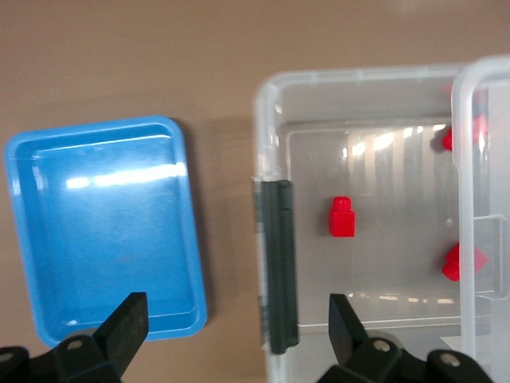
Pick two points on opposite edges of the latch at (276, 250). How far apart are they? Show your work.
Physical span ≈ 17.5 cm
Edges: (274, 181), (281, 354)
Apparent span = √((281 − 274)² + (354 − 181)²) = 173 px
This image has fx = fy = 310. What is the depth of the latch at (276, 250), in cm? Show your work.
Depth = focal length × physical span ÷ apparent span = 310 × 17.5 ÷ 173 = 31.4 cm
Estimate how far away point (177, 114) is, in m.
0.46
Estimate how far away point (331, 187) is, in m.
0.47
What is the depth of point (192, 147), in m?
0.47
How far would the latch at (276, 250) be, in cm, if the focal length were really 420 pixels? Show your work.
Depth = focal length × physical span ÷ apparent span = 420 × 17.5 ÷ 173 = 42.5 cm
